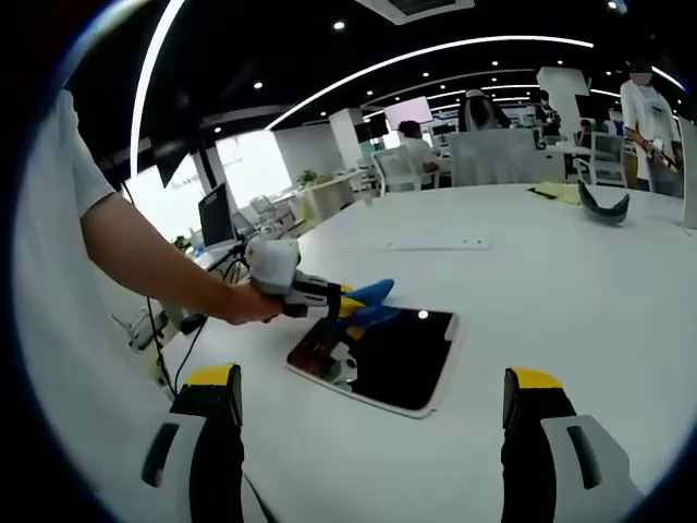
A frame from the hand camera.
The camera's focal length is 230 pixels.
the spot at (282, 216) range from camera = 13.3 feet
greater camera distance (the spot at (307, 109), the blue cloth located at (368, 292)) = the spot at (307, 109)
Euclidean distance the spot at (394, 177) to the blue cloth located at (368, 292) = 7.1 feet
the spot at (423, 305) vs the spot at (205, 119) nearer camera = the spot at (423, 305)
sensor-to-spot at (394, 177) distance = 7.4 feet
